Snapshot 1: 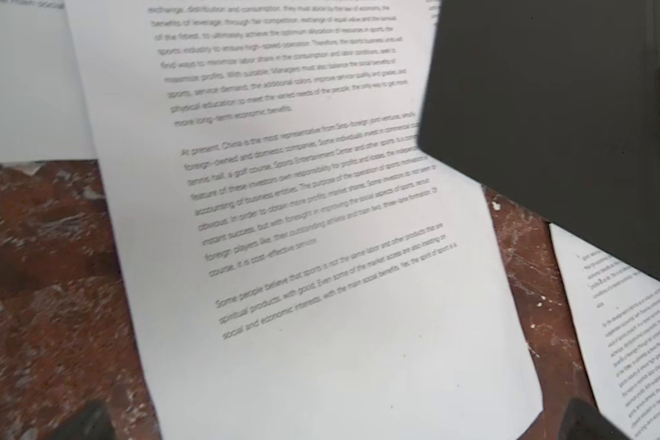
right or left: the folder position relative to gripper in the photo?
Right.
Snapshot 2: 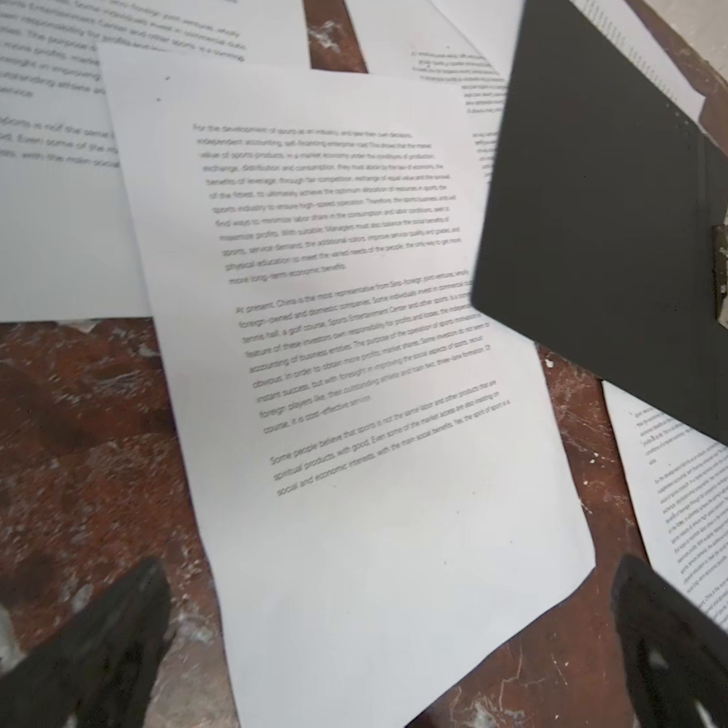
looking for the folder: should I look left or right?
Right.
